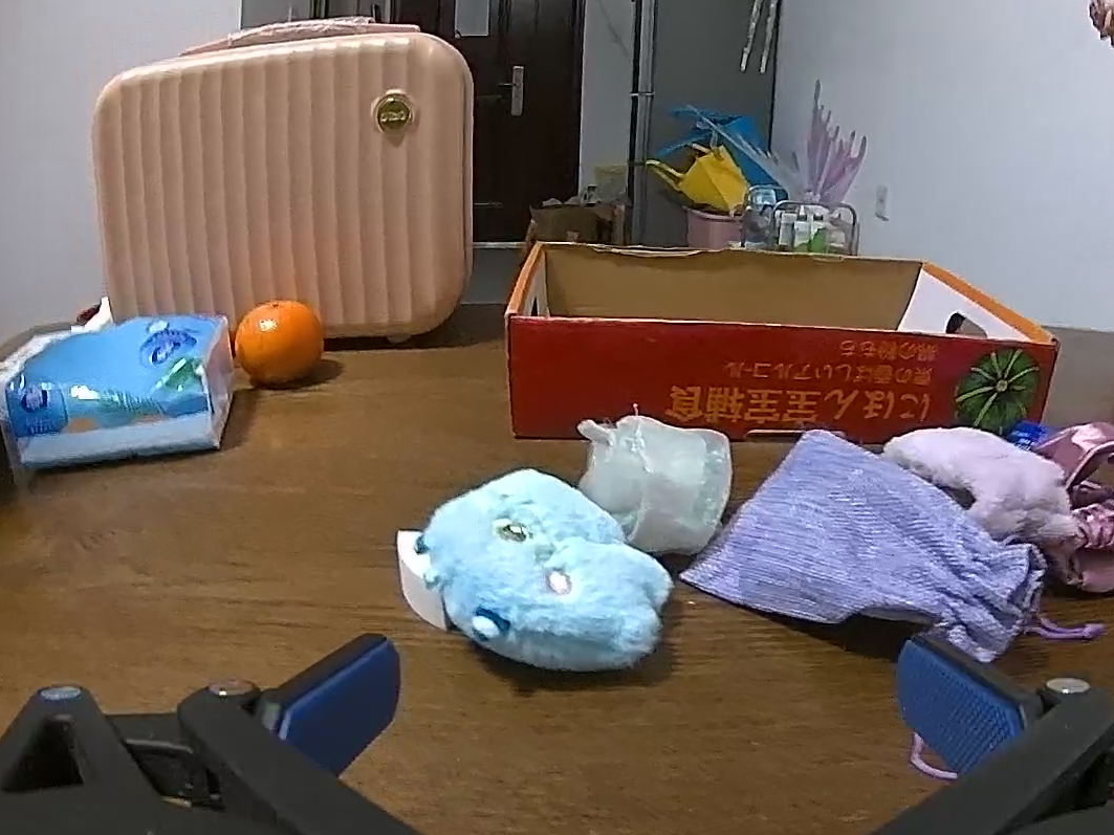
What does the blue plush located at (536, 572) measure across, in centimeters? 8.5 centimeters
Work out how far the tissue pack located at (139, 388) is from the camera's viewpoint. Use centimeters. 36.5 centimeters
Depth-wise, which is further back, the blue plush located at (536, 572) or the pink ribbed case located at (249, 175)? the pink ribbed case
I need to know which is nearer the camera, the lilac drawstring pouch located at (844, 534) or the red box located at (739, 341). the lilac drawstring pouch
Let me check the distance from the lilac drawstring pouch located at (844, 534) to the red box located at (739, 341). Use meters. 0.159 meters
